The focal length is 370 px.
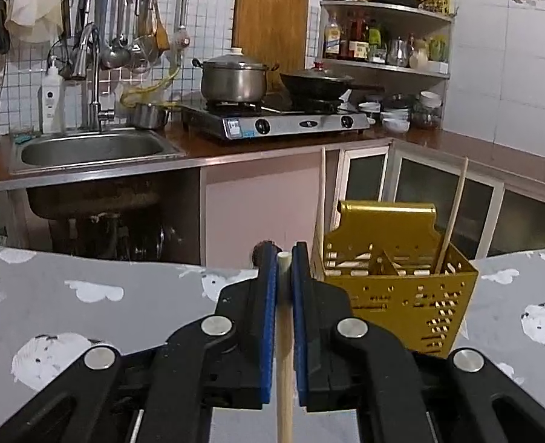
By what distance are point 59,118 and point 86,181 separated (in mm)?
463

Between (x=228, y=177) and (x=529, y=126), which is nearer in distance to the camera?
(x=228, y=177)

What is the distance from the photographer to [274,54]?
1.693m

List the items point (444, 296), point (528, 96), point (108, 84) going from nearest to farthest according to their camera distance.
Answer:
point (444, 296), point (108, 84), point (528, 96)

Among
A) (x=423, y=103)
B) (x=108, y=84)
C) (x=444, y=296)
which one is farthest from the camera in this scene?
(x=423, y=103)

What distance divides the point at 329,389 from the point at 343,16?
2094 mm

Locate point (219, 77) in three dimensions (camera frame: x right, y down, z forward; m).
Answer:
(-0.188, -0.501, 1.234)

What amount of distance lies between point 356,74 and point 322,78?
2.420 ft

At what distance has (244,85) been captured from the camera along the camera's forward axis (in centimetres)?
125.2

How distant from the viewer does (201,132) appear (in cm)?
134.2

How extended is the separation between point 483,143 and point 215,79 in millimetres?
1359

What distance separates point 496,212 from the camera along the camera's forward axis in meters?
1.247

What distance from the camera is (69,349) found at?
13.42 inches

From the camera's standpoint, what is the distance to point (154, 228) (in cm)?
141.7

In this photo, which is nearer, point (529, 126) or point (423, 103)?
point (529, 126)

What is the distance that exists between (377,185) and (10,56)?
1630 mm

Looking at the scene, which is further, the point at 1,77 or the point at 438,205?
the point at 438,205

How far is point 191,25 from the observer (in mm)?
1414

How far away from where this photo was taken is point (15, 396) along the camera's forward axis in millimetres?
263

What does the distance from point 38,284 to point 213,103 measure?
3.354 ft

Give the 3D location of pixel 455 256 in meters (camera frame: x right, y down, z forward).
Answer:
(0.189, 0.042, 0.356)

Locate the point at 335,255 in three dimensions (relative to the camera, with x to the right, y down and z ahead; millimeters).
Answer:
(65, 36, 384)

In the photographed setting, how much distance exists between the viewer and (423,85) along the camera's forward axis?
6.395 feet
